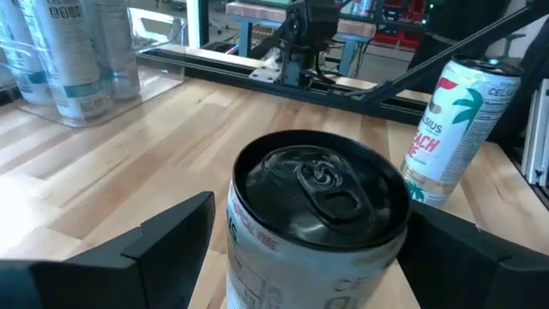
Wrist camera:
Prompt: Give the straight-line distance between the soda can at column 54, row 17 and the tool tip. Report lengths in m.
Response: 0.368

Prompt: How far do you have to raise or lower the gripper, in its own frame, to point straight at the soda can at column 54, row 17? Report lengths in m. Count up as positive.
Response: 0.097

